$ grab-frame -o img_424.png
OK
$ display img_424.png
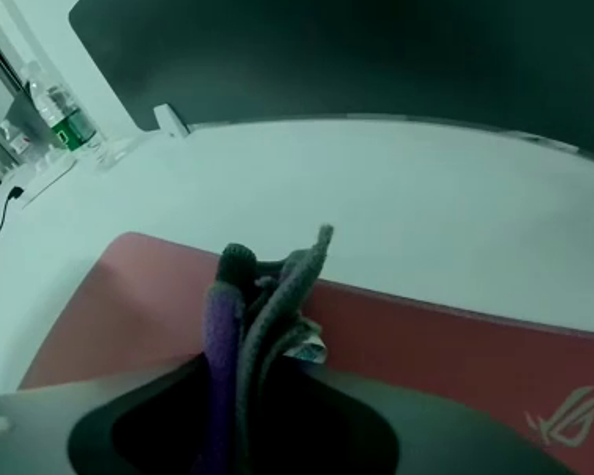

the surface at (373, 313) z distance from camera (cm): 13.3
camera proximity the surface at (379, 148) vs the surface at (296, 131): surface at (379, 148)
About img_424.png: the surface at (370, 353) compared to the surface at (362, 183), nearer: surface at (370, 353)
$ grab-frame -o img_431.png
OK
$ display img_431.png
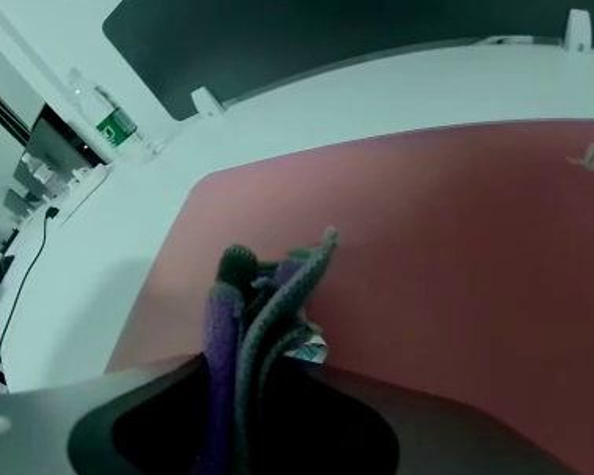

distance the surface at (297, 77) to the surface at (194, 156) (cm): 20.7
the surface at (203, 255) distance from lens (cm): 18.4
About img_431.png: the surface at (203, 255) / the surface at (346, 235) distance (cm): 11.3
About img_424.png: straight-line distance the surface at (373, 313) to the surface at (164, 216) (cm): 20.8
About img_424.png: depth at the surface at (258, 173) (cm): 23.0
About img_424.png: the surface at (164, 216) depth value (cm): 21.7
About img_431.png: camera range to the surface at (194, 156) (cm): 31.8
